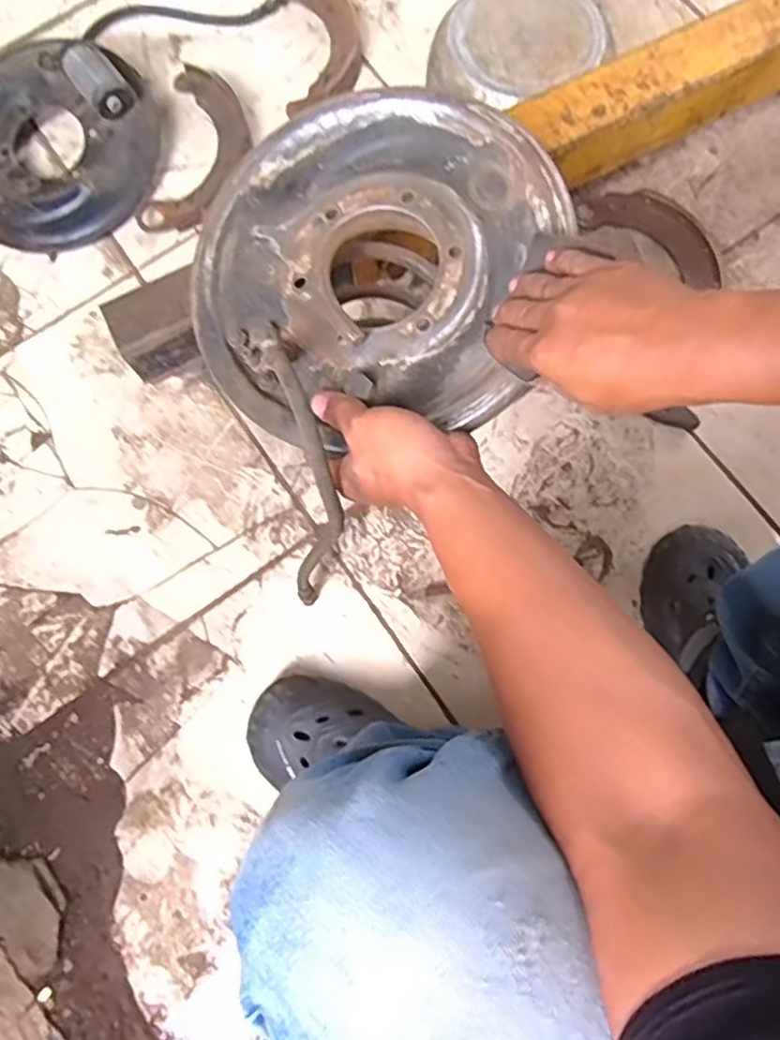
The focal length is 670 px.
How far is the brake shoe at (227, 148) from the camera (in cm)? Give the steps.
Edges: (205, 70), (162, 232)
Real span across the line of sight: about 21.2 cm
Span in pixels = sqrt((205 - 162)^2 + (232 - 70)^2) = 168 px
Distance = focal length * real span / span in pixels = 670 * 21.2 / 168 = 84.5 cm
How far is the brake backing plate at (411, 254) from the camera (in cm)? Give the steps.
Edges: (202, 230), (577, 227)
Real span across the line of sight: about 26.2 cm
Span in pixels = sqrt((577 - 202)^2 + (230 - 227)^2) = 375 px
Distance = focal length * real span / span in pixels = 670 * 26.2 / 375 = 46.8 cm
